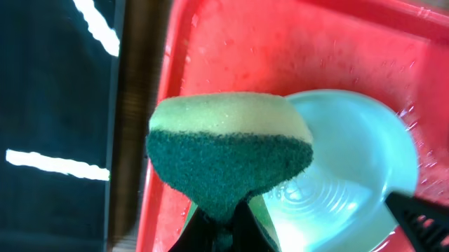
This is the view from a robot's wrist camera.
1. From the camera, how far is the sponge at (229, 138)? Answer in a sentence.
I'd estimate 68 mm.
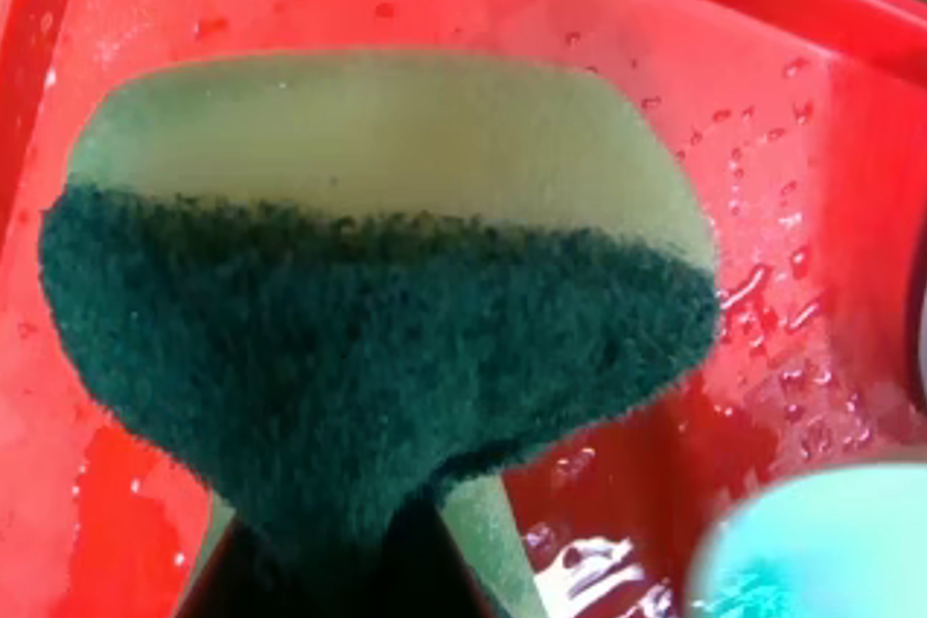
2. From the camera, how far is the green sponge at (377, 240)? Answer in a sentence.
I'd estimate 69 mm.
